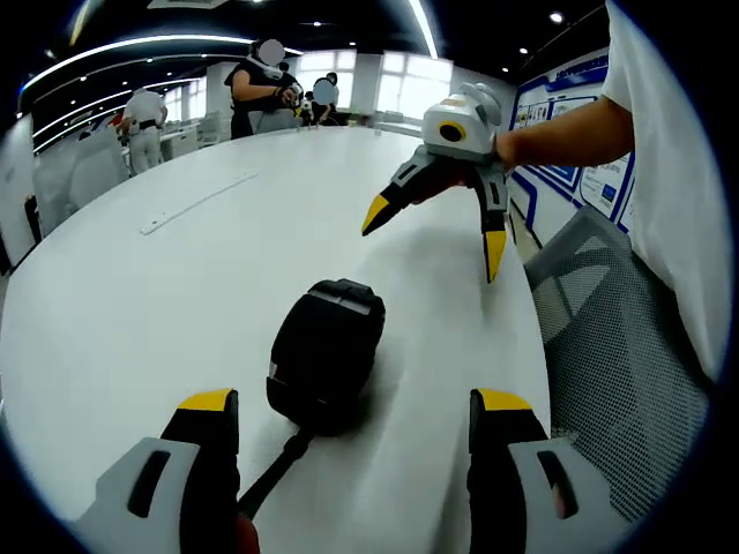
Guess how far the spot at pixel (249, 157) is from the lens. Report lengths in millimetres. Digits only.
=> 647
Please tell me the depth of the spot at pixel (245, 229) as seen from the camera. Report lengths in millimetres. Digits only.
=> 313
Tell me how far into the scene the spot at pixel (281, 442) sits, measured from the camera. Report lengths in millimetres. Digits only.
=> 127
